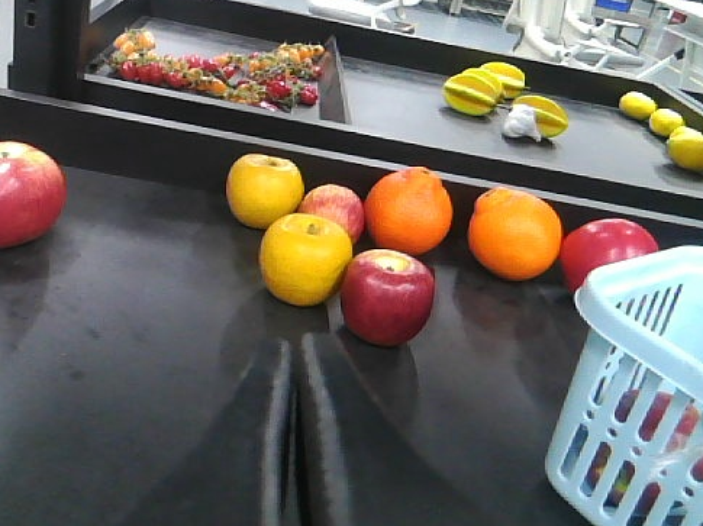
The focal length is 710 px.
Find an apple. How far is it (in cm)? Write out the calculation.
Position in the image: (5, 186)
Endpoints: (6, 141), (6, 247)
Size in pixels = 247 - 141 = 106 px
Real size ~ 9.2 cm
Depth = focal length * real size / size in pixels = 710 * 9.2 / 106 = 61.6 cm
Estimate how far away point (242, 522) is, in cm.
6.7
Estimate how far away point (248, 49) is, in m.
1.442
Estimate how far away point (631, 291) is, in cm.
48.4
